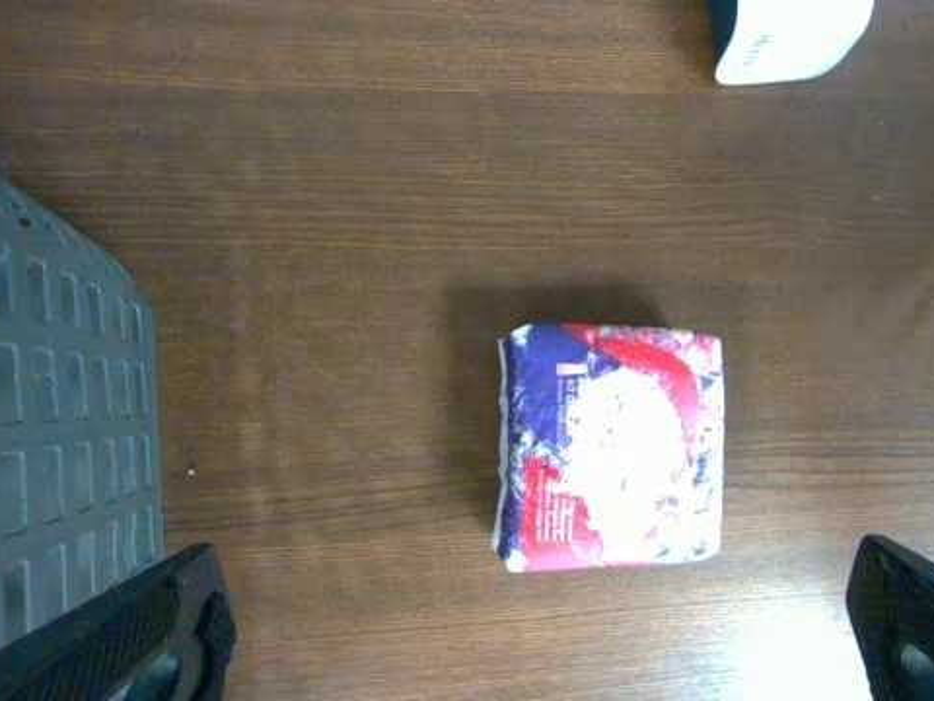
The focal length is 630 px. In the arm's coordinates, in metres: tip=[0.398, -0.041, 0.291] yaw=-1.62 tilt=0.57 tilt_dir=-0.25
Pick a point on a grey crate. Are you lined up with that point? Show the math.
Grey crate: at (41, 524)
Spot straight below the gripper: (479, 456)
Error right in the image ≈ -0.163 m
Error up in the image ≈ -0.017 m
Image right, in the arm's axes = (cos(yaw), sin(yaw)) = (cos(-1.62), sin(-1.62)) = (-0.049, -0.999)
Image up, in the arm's axes = (-sin(yaw), cos(yaw)) = (0.999, -0.049)
Move = error right × image right + error up × image up = -0.163 × (-0.049, -0.999) + (-0.017) × (0.999, -0.049) = (-0.009, 0.164) m
Target = tip + move = (0.398, -0.041) + (-0.009, 0.164) = (0.389, 0.123) m
Length of the move = √((-0.009)² + 0.164²) = 0.164 m
Lined up (within 0.02 m)? 0.164 ≥ 0.02, so no
